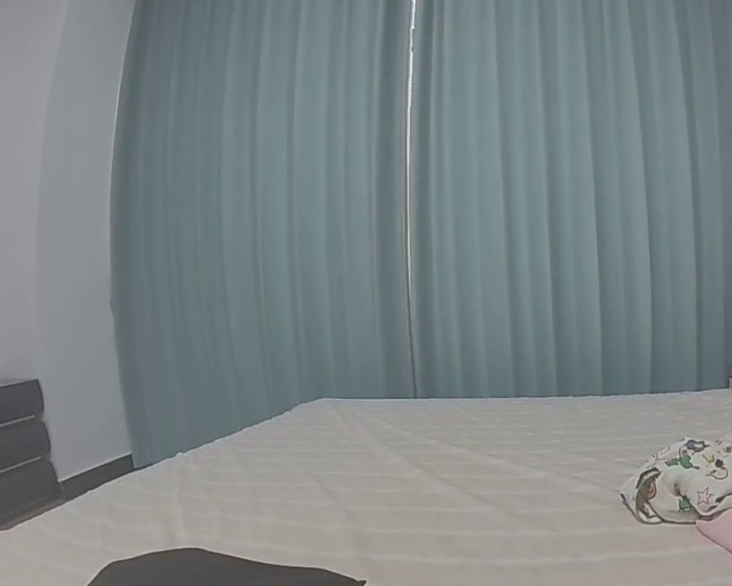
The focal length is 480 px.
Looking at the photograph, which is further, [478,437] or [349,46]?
[349,46]

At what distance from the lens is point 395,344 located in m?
2.08

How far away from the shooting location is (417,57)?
2.05m

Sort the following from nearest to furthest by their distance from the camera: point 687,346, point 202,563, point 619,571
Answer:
point 619,571 → point 202,563 → point 687,346

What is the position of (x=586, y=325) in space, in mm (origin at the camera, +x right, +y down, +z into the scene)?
(867, 118, 1787)

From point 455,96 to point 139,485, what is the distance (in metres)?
1.77

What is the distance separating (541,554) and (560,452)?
0.43 meters

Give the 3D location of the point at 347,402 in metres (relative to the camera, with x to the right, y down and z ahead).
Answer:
(-0.075, 0.388, 1.773)

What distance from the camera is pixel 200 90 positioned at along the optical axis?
2.46 metres

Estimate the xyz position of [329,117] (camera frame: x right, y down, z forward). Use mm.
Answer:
(-190, -768, 2201)

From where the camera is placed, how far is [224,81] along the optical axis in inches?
94.85

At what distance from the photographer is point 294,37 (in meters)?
2.28

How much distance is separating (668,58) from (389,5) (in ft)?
4.10

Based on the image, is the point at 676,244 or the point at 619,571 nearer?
the point at 619,571

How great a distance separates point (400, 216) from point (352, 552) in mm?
1609

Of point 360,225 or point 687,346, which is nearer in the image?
point 687,346

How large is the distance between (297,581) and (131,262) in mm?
2408

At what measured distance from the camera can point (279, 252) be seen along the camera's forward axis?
227.7 cm

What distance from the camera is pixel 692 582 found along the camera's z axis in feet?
1.25

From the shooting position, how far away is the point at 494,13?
6.376ft

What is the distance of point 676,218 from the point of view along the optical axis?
1.66 m

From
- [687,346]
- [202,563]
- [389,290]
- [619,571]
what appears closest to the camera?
[619,571]

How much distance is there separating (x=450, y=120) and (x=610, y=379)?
127.2 cm
